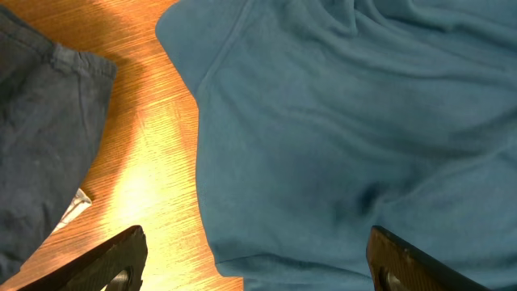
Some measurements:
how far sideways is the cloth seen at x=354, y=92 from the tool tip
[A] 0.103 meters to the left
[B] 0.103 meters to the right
B
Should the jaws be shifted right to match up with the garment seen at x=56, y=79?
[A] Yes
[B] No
B
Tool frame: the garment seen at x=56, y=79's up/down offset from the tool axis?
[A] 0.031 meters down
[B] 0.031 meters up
B
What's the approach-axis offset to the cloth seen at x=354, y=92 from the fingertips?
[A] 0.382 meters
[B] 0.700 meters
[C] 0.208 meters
C
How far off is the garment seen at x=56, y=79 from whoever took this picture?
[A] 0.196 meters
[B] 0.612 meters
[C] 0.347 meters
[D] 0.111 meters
A
